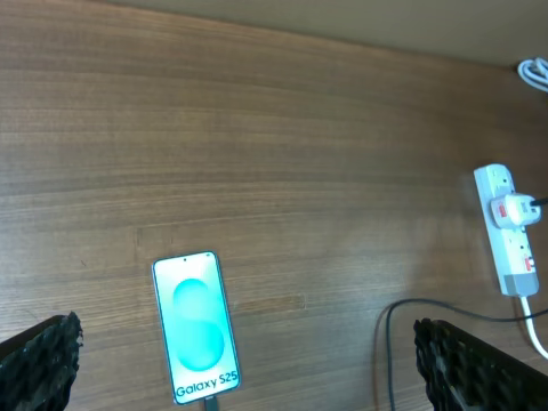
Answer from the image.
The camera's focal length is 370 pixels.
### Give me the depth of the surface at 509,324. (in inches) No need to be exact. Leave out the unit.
22

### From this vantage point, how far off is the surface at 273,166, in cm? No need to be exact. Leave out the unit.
47

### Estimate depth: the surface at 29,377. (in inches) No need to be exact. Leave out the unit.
3

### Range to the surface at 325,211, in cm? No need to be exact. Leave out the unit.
49

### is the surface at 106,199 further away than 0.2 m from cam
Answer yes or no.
Yes.

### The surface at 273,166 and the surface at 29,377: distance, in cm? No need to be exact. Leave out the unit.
41

